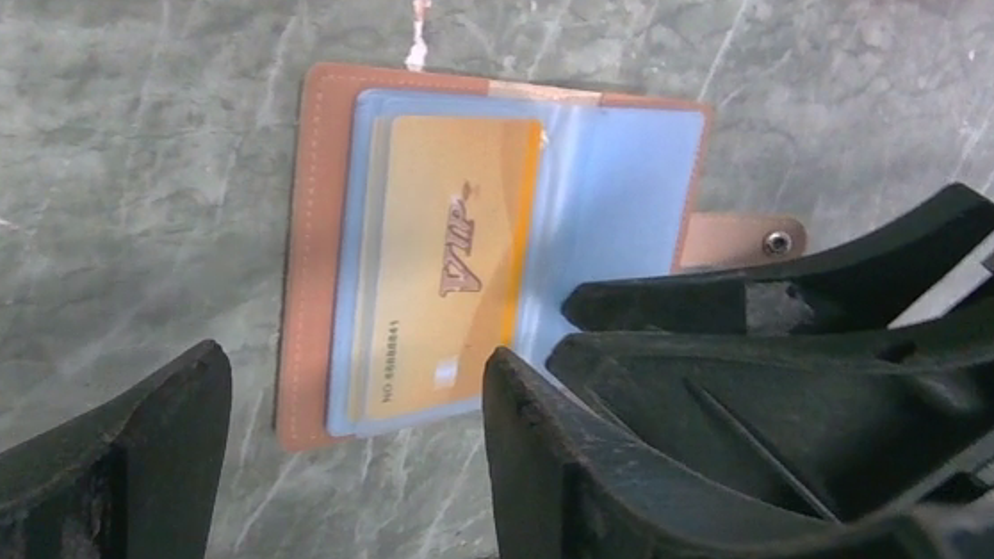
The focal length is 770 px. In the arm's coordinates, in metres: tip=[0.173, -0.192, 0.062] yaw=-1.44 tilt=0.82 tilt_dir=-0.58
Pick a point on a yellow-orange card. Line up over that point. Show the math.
Yellow-orange card: at (462, 159)
Spot straight below the gripper: (232, 280)
Gap right in the image ≈ 0.067 m
Gap up in the image ≈ 0.026 m
Image right, in the arm's axes = (cos(yaw), sin(yaw)) = (cos(-1.44), sin(-1.44)) = (0.130, -0.991)
Image up, in the arm's axes = (-sin(yaw), cos(yaw)) = (0.991, 0.130)
Move = gap right × image right + gap up × image up = 0.067 × (0.130, -0.991) + 0.026 × (0.991, 0.130) = (0.034, -0.063) m
Target = tip + move = (0.173, -0.192) + (0.034, -0.063) = (0.207, -0.255) m
Distance to move = √(0.034² + (-0.063)²) = 0.072 m
Lined up to begin with (within 0.02 m)? 0.072 ≥ 0.02, so no
